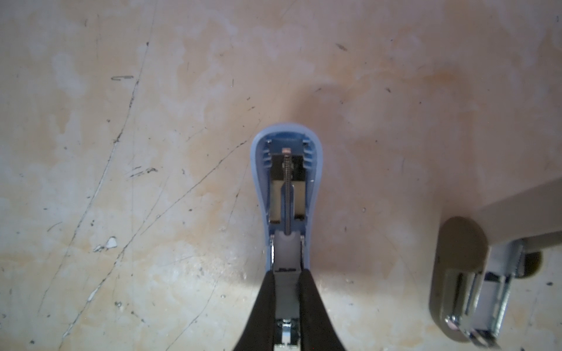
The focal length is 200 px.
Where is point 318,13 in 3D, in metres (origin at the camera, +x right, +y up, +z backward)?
(0.019, 0.081, -0.108)

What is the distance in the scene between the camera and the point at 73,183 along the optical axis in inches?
4.54

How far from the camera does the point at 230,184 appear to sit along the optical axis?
0.375 ft

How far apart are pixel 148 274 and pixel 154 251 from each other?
0.046 ft

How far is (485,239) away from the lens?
0.091 m

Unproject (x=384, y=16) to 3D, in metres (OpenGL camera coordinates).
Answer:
(0.055, 0.080, -0.108)

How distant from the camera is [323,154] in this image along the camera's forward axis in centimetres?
11.3

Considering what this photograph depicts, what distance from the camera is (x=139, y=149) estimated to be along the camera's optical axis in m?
0.114

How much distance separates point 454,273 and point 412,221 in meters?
0.030

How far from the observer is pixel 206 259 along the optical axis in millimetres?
117

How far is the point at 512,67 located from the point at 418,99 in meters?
0.054

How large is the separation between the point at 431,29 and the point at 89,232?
224mm

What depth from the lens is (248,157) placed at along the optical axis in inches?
4.46

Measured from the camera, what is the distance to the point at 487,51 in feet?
0.356

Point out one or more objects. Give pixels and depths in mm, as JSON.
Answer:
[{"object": "grey-beige stapler", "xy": [462, 273], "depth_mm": 101}]
